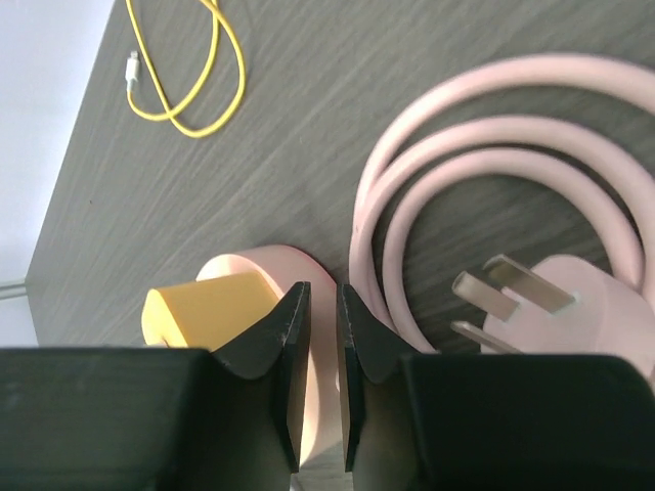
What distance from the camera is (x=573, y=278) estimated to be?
10.0 centimetres

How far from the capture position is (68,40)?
0.325 metres

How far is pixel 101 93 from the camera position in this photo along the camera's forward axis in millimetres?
345

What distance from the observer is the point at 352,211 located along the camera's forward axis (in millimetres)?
162

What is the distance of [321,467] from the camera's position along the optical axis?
0.196 metres

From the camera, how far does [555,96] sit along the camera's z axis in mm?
107

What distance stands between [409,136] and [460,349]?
0.075 meters

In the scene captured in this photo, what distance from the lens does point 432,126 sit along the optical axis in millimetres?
133

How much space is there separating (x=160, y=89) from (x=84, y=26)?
0.127 m

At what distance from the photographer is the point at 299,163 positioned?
0.592ft

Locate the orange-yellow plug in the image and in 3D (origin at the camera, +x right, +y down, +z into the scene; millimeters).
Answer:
(204, 307), at (-44, 22, 140)

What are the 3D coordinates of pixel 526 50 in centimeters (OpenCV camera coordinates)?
(5.5, -5.4, 11.0)

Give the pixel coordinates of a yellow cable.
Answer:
(208,70)

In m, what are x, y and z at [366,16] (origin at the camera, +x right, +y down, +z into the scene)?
(0.014, -0.083, 0.145)

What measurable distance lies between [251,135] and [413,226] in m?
0.104

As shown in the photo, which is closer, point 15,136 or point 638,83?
point 638,83

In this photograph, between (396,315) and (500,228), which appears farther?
(396,315)

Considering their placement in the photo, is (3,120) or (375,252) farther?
(3,120)

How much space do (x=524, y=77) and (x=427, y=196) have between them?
0.044 m
